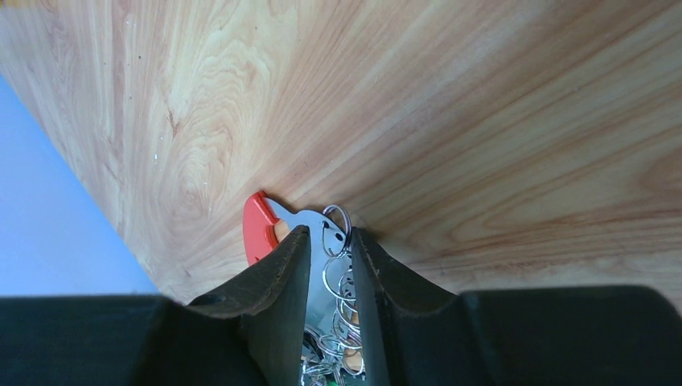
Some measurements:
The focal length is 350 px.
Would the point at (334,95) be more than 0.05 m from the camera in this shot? Yes.
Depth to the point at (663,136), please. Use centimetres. I'd estimate 6.7 cm.
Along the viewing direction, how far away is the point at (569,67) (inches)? It's about 2.8 in away.
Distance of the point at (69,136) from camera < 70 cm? Yes.
